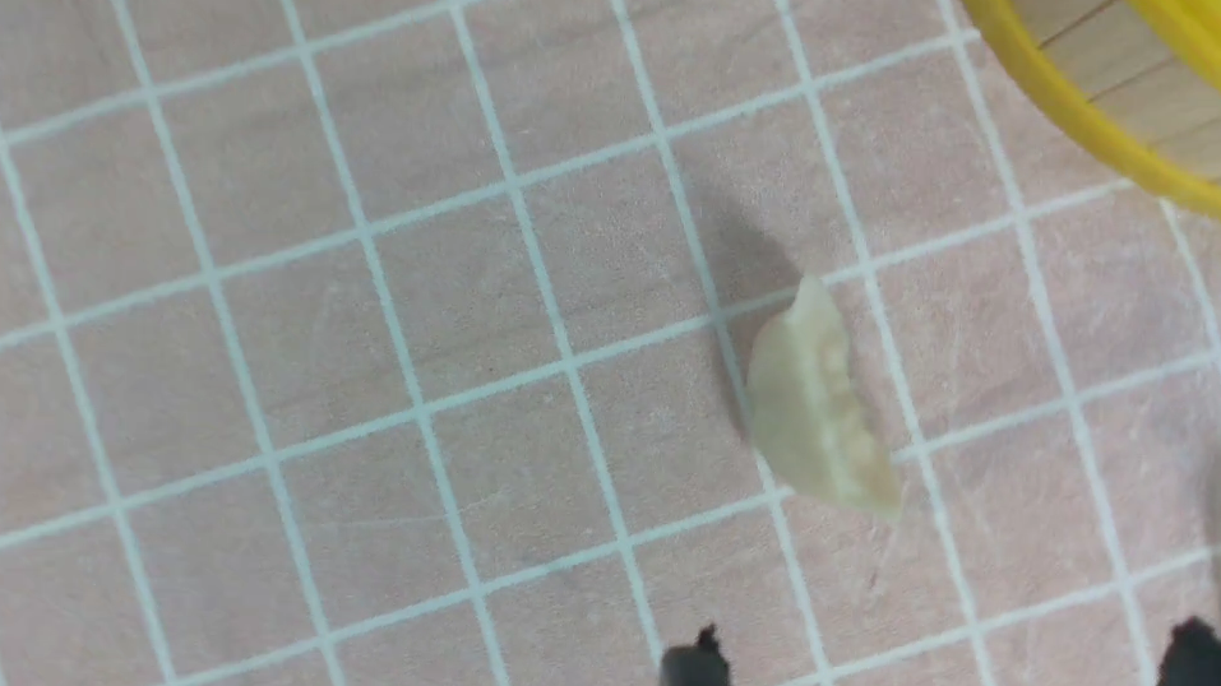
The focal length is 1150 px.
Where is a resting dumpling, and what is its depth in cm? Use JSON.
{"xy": [817, 443], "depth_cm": 28.2}
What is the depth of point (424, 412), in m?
0.30
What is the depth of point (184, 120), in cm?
29.4
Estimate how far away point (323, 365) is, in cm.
29.6
